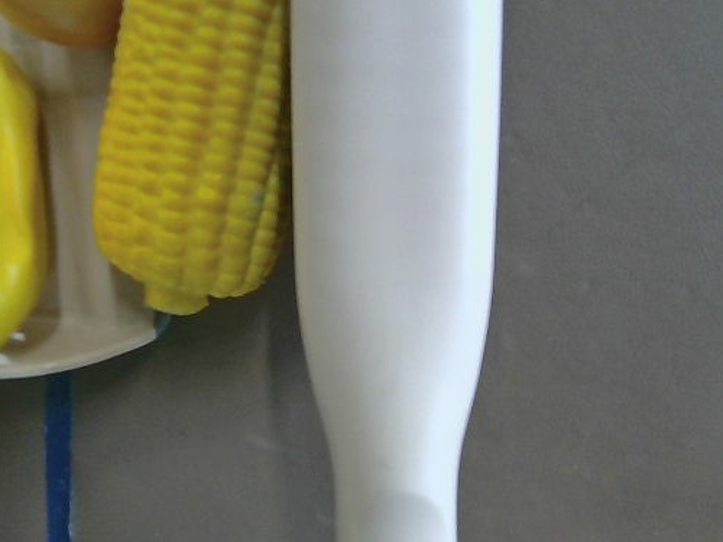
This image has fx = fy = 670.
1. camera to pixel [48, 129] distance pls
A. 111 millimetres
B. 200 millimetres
B
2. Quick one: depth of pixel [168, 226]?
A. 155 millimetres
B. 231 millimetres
A
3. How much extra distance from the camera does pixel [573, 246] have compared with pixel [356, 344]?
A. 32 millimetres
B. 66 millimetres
B
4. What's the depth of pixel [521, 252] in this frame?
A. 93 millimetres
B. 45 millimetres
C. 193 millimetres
C
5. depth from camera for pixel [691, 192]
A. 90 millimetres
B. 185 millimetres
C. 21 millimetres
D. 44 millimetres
B
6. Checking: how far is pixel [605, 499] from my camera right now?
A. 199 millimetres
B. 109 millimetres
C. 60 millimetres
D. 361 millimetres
A
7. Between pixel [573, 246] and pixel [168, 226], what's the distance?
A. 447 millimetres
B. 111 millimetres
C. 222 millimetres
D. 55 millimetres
B
